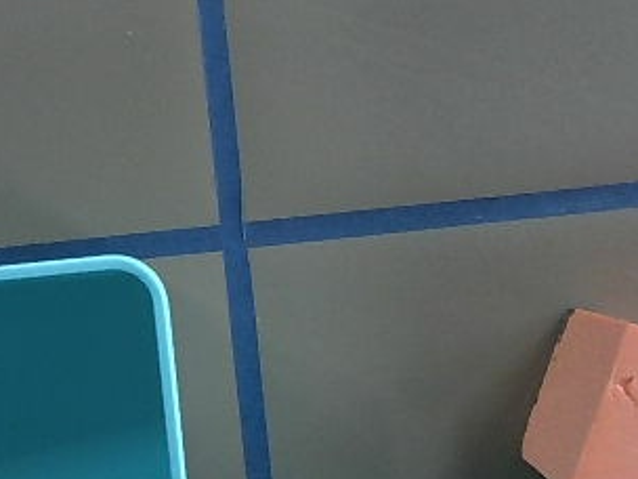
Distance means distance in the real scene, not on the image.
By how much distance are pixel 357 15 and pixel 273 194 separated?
73mm

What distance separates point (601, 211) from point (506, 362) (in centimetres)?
6.8

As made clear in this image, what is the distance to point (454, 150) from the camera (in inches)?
14.76

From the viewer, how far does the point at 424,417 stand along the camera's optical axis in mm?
378

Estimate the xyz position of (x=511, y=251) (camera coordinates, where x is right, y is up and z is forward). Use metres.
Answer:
(0.073, -0.005, 0.378)

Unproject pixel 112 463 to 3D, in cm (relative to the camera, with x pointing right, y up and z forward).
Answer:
(-7.9, -8.5, 36.4)

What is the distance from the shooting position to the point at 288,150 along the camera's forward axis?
1.212ft

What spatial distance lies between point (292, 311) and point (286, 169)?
5.4cm

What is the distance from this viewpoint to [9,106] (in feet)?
1.177

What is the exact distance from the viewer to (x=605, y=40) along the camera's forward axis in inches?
14.91

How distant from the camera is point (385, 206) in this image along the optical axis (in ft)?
1.225

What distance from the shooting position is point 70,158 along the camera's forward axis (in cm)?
36.2

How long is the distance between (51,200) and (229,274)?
2.85 inches

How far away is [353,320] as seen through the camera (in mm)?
374

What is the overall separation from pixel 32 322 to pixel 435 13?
0.623 feet

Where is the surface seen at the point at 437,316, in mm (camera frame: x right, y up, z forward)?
(45, -30, 377)

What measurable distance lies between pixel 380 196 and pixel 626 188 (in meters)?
0.094

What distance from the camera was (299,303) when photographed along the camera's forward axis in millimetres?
372
